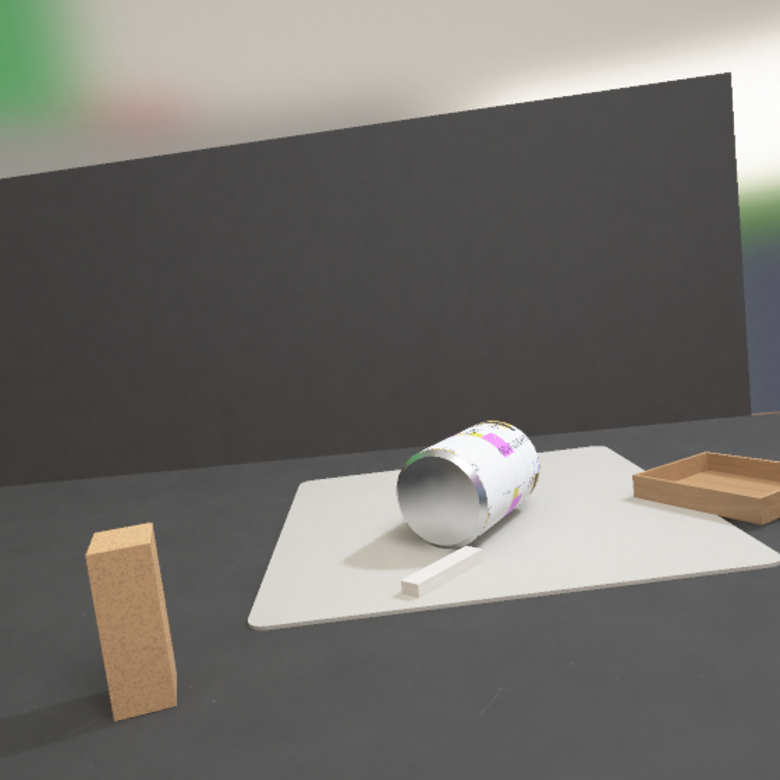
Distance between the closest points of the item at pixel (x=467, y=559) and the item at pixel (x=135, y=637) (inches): 5.6
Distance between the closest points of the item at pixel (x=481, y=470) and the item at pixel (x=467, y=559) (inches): 0.4
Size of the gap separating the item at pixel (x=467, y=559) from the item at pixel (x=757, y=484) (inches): 6.8
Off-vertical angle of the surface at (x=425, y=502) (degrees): 0
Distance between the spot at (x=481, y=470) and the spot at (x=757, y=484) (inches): 9.5
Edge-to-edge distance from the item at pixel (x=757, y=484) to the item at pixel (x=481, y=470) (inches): 3.0
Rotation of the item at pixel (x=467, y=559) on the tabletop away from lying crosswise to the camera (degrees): 47
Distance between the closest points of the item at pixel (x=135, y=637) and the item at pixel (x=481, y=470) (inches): 7.9
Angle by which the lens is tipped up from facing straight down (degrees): 83
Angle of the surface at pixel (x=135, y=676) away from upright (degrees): 0
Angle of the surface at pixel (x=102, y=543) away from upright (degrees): 89
